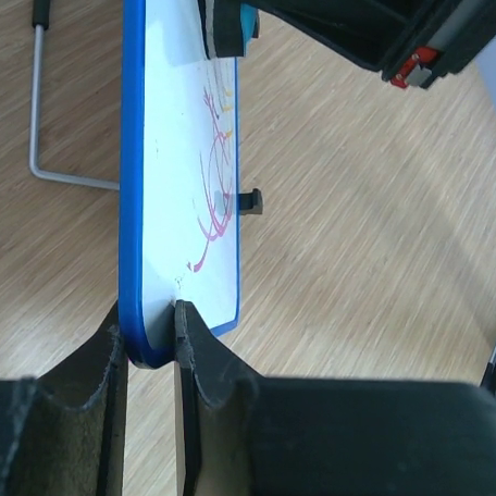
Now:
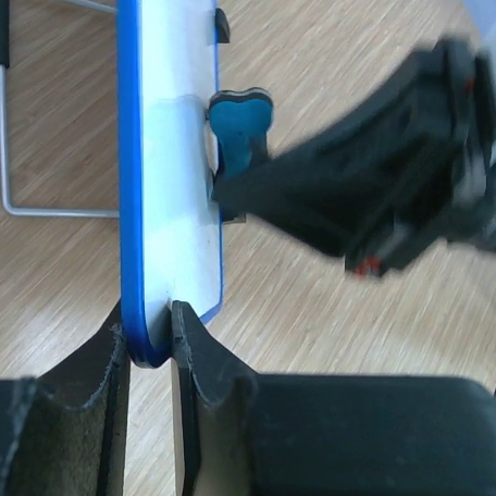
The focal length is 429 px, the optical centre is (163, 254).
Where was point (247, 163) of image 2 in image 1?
moved
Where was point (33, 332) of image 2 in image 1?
[42, 301]
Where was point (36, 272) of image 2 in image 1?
[49, 240]
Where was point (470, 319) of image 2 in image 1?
[455, 329]
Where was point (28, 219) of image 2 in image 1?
[45, 184]
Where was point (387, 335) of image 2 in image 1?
[380, 338]
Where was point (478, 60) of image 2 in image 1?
out of view
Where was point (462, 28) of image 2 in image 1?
hidden
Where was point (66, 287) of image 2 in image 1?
[78, 258]
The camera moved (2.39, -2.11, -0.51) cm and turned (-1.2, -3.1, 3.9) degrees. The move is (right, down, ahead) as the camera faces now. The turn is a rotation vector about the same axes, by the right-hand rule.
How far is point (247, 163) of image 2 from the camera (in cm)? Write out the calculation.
Same point in image 1: it moved, so can't triangulate
Depth by eye ≈ 23.6 cm
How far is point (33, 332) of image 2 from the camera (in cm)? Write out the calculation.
Same point in image 1: (42, 301)
Lens distortion: small
Without the rotation = (42, 301) rotated by (1.2, 3.1, -3.9) degrees = (70, 299)
Shift in x = 70 − 33 = 37 px
Pixels from centre = 70 − 163 = -93 px
Depth = (focal length × move right − pixels from centre × move ahead) / shift = (429 × 2.39 − (-93) × (-0.51)) / 37 = (1025.31 − 47.43) / 37 = 977.88 / 37 = 26.4 cm
